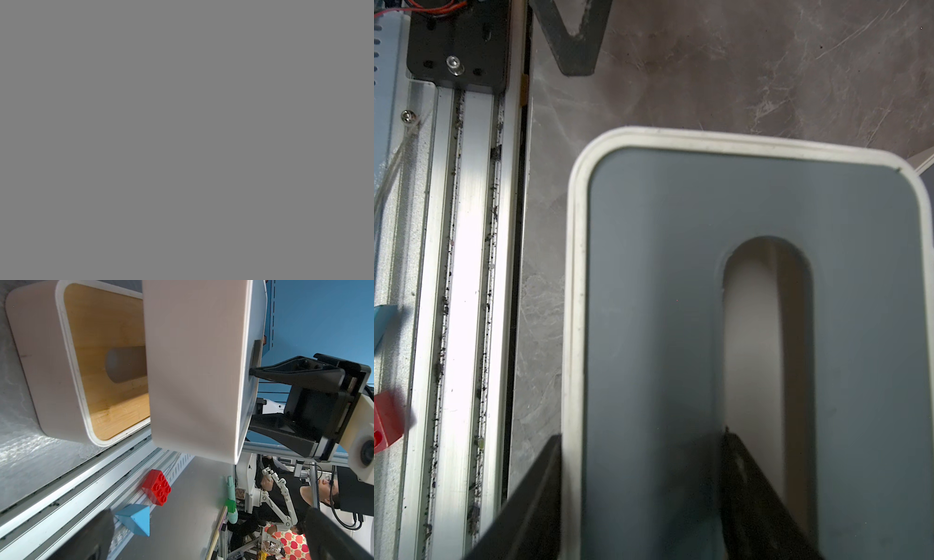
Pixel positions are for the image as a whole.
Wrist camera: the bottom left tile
Q1. Estimate the distance from the fingertips to the wood lid @ [105, 355].
A1. 14.4 cm.

Q2. the depth at the held box @ [197, 355]?
A2. 11.0 cm.

Q3. How far to the side of the end effector does the held box @ [197, 355] lie?
A3. Left by 0.7 cm.

